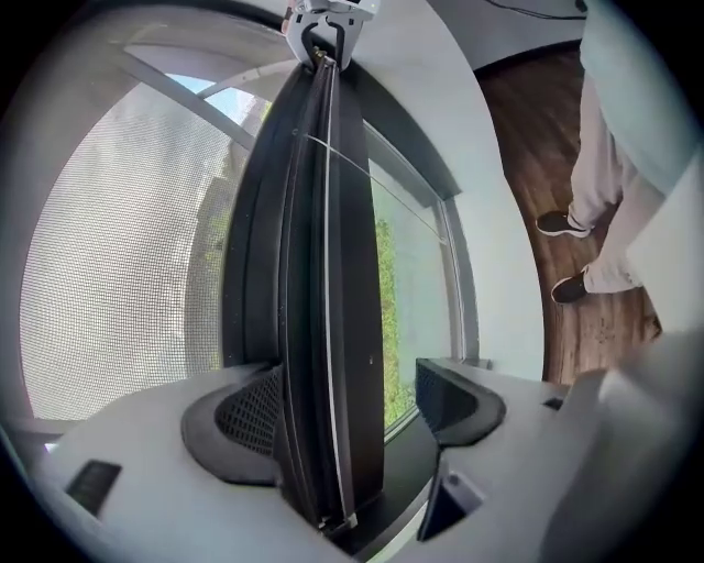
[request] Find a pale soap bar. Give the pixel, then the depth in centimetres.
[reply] No pale soap bar in view
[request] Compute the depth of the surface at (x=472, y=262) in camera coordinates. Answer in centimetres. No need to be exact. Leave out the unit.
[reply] 71
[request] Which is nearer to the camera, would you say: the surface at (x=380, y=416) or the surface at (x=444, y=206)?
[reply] surface at (x=380, y=416)
